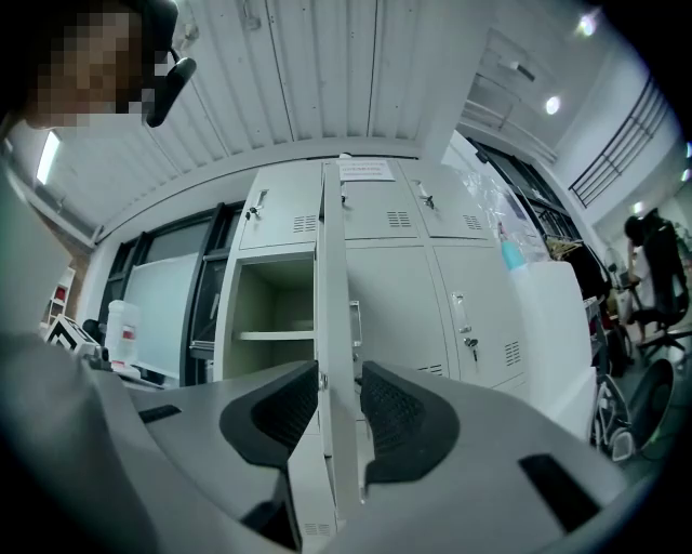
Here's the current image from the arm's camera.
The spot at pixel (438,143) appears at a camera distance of 44.6 in.
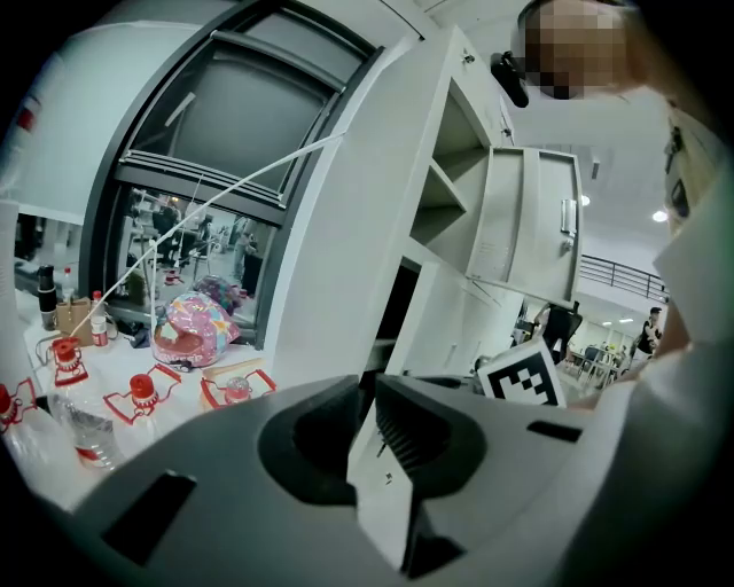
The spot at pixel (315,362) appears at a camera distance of 12.3 in.
